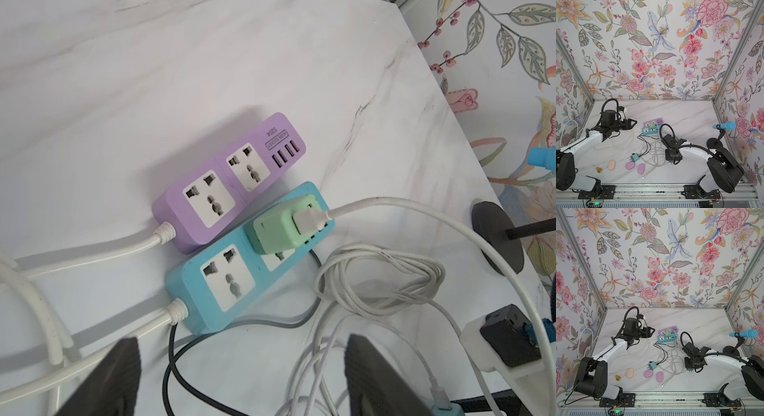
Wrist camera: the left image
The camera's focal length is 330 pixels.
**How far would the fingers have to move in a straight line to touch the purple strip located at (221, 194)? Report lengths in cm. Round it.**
Distance from the fingertips to the purple strip located at (221, 194): 17 cm.

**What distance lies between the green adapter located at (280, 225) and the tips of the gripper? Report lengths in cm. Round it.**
The distance from the fingertips to the green adapter located at (280, 225) is 14 cm.

